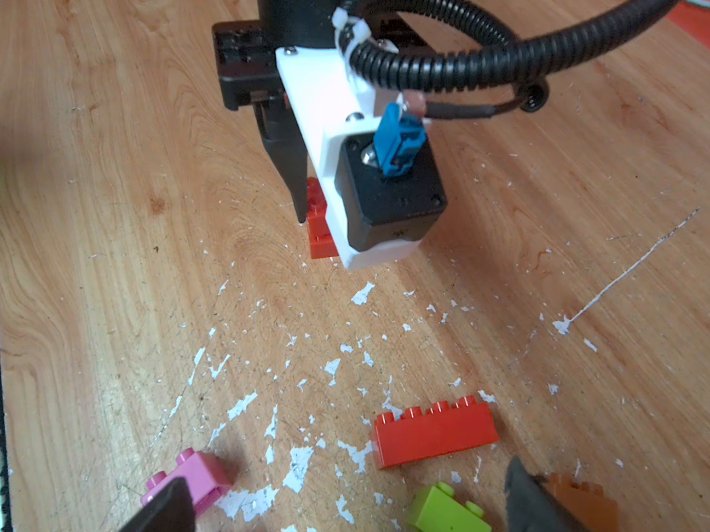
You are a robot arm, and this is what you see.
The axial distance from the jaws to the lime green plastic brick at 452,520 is 0.05 m.
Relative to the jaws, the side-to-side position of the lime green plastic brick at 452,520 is 0.05 m to the right.
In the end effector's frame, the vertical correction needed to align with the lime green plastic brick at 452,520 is 0.09 m down.
